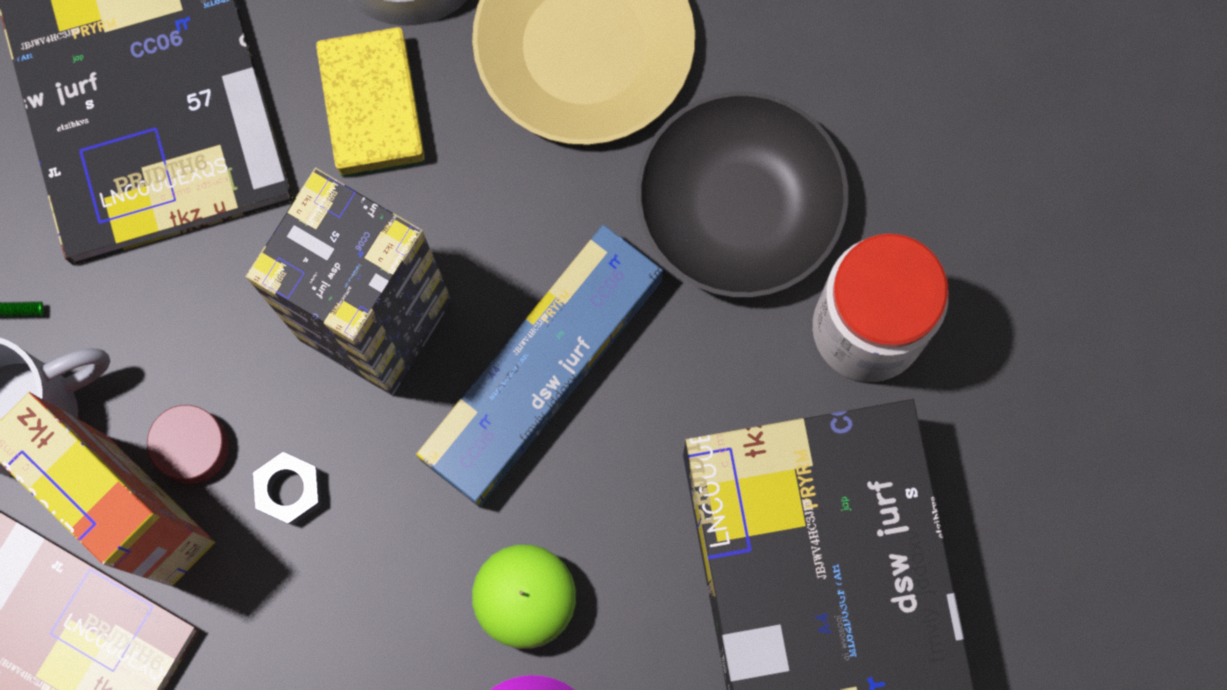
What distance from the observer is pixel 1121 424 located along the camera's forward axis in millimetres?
1378

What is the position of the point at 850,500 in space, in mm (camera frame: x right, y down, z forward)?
(142, 93, 1293)

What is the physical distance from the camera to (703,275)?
1.38 meters

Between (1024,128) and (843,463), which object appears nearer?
(843,463)

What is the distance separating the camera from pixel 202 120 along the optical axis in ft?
4.58

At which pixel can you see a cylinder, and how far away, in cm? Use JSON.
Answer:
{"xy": [187, 444], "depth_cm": 135.5}

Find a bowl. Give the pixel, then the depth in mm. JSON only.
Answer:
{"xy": [741, 193], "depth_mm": 1402}

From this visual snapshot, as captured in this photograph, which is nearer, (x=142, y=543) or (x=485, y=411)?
(x=142, y=543)

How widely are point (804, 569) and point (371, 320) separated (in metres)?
0.30

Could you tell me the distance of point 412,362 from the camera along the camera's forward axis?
1384 mm

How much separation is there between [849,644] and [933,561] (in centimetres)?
7.1

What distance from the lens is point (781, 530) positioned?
4.234ft

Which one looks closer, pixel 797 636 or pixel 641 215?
pixel 797 636

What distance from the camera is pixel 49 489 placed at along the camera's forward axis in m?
1.19

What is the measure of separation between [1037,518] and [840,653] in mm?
177

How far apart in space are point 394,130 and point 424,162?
0.03 m

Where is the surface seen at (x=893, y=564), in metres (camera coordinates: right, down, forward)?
(0.167, 0.131, 1.287)

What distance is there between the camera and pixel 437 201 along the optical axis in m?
1.41

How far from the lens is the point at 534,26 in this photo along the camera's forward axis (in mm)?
1423
